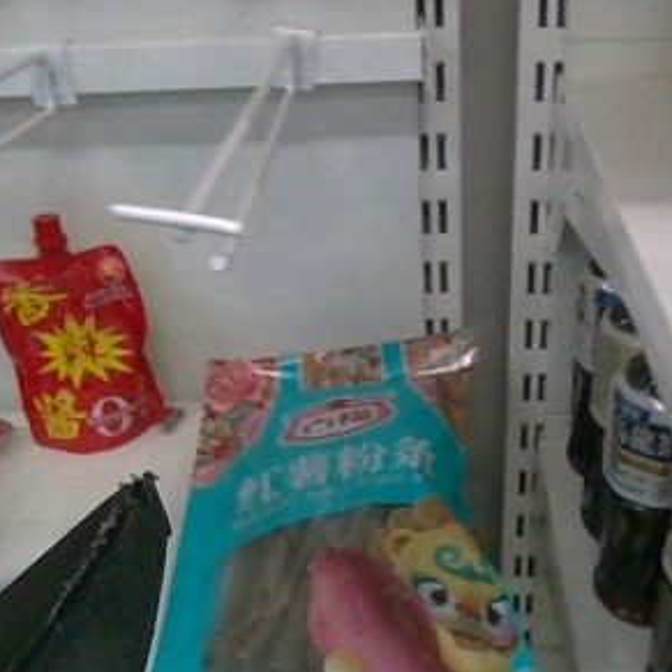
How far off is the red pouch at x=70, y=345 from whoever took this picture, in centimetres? 62.0 centimetres from the camera.
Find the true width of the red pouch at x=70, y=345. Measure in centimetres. Around 9.5 centimetres across.
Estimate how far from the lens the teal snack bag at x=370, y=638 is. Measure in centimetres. 45.3 centimetres or so.
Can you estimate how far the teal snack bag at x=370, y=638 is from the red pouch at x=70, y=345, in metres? Straight line: 0.306 metres.
